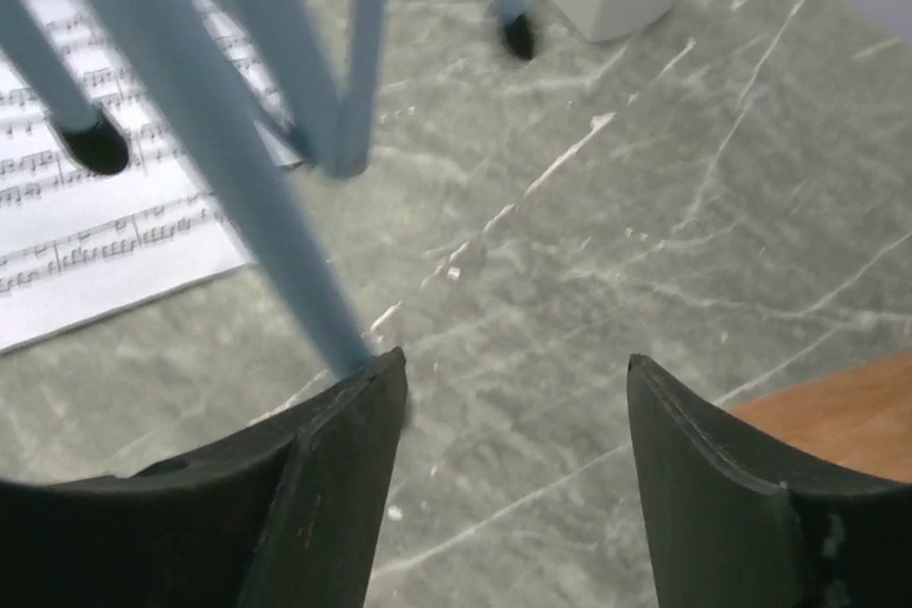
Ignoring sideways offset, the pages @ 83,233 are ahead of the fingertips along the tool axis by 15.3 centimeters.
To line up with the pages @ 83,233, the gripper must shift left.
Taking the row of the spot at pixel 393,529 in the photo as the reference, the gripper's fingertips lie above it.
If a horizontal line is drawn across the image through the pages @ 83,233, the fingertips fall below it.
